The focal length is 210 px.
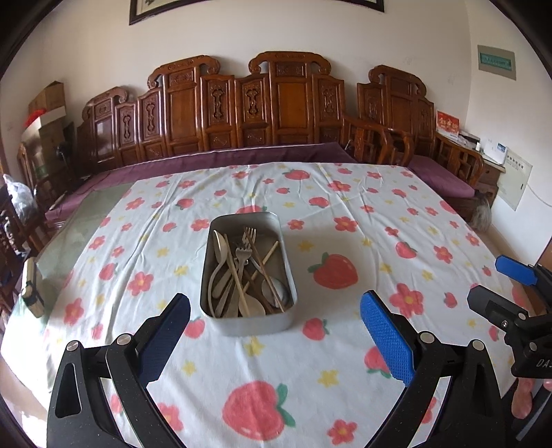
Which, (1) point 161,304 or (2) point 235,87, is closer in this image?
(1) point 161,304

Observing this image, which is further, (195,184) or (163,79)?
(163,79)

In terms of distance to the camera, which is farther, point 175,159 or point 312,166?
point 175,159

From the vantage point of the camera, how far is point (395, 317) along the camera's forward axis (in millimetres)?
82

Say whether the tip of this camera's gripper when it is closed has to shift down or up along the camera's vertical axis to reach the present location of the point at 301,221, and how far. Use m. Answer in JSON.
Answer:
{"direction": "up", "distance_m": 0.064}

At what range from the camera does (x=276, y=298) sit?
295 millimetres

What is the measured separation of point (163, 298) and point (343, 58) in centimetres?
160.8

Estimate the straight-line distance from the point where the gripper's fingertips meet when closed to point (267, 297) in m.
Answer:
0.179

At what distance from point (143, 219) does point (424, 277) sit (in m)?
0.659

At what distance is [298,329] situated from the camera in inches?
10.64

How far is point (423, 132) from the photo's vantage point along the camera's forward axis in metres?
1.204

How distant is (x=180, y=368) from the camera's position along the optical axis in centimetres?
21.9

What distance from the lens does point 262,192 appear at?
0.558 meters

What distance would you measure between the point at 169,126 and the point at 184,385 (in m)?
1.444

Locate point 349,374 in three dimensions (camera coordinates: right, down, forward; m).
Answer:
(0.093, 0.177, 0.215)

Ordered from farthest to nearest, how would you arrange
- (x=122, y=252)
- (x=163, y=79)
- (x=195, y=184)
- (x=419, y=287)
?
1. (x=163, y=79)
2. (x=195, y=184)
3. (x=122, y=252)
4. (x=419, y=287)

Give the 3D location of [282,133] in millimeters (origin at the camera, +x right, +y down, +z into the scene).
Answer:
(40, -636, 1232)

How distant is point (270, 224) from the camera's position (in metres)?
0.400

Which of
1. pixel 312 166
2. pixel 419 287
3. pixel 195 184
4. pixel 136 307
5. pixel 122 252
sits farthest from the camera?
pixel 312 166

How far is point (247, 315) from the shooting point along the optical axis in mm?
269

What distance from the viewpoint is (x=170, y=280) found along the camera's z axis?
336 millimetres

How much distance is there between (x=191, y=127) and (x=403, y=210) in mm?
1283

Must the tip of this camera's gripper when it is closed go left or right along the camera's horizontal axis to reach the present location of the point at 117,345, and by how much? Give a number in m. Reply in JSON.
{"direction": "left", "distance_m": 0.063}

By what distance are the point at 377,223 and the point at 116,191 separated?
0.885m

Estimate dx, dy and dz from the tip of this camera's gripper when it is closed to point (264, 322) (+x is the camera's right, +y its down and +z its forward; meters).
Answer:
(-0.013, 0.071, 0.108)

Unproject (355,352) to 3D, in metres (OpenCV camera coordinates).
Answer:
(0.106, 0.157, 0.237)

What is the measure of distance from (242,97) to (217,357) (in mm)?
1352
